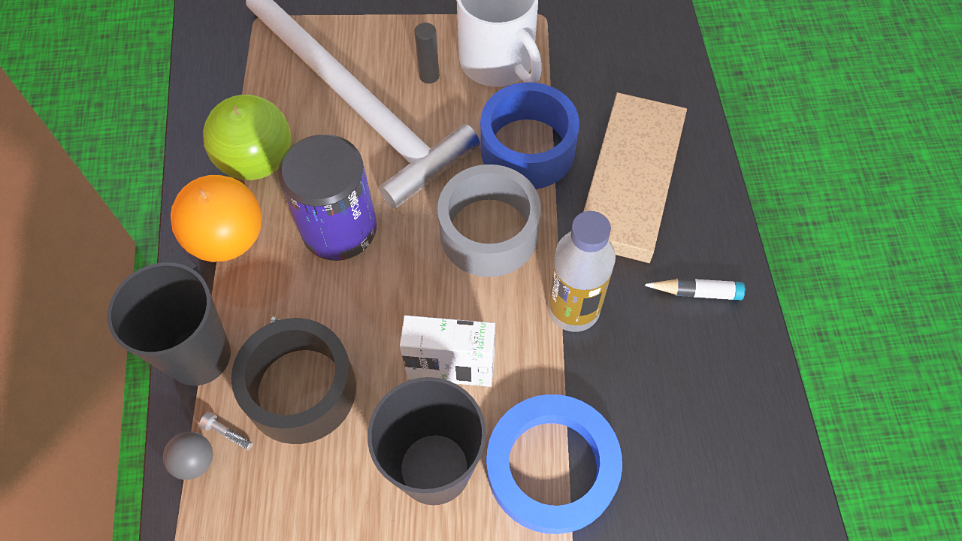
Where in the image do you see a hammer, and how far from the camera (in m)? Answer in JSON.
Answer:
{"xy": [372, 110], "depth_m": 0.878}

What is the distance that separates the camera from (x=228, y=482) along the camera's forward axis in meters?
0.73

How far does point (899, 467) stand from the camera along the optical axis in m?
1.36

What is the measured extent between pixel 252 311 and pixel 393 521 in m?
0.24

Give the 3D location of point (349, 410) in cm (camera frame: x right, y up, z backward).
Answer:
(-11.6, -12.4, -76.1)

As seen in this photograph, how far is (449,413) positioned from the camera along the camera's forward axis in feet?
2.30

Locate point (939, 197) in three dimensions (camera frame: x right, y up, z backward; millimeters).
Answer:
(837, 133, -1576)

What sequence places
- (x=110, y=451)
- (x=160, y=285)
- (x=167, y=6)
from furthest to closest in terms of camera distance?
(x=167, y=6), (x=110, y=451), (x=160, y=285)

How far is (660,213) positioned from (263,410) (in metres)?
0.41

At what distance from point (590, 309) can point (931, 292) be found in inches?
39.61

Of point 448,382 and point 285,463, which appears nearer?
point 448,382

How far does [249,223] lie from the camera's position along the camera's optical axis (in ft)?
2.59

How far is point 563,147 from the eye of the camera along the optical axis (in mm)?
828

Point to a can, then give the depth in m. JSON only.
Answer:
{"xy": [328, 196], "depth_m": 0.733}

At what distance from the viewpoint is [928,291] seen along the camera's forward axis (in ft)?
4.90

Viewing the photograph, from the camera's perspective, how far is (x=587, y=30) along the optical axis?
3.140 ft

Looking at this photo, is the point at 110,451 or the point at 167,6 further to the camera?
the point at 167,6

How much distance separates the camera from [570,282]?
27.93 inches

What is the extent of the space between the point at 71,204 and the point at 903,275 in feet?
4.50
